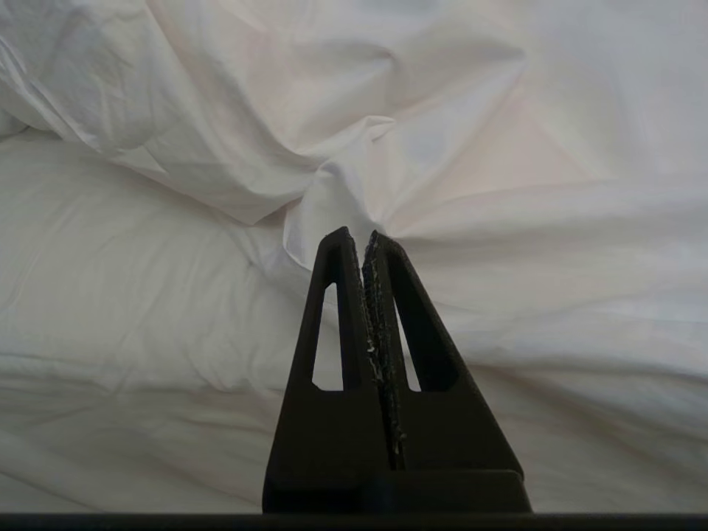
1. What's the z-distance of the surface at x=629, y=286 from the camera?
A: 20.4 centimetres
B: 9.6 centimetres
C: 13.9 centimetres
A
2. Depth-wise, which is further back, the surface at x=647, y=324 or the surface at x=22, y=61?
A: the surface at x=647, y=324
B: the surface at x=22, y=61
B
3. Find the distance between the surface at x=114, y=98 and the camera.
A: 51.8 centimetres
B: 23.4 centimetres
C: 34.8 centimetres
D: 15.7 centimetres
B
4. I need to know: is the surface at x=233, y=344 over 20 centimetres from the camera?
A: No
B: Yes
B
5. What's the camera depth reading for the surface at x=106, y=172?
A: 59.9 centimetres
B: 34.1 centimetres
B
6. In this photo, does the surface at x=565, y=412 lie less than 10 centimetres from the point the shot was taken from?
A: No
B: Yes
A
7. what is distance between the surface at x=647, y=324 and the surface at x=22, y=61
A: 32.7 centimetres
B: 17.0 centimetres
A
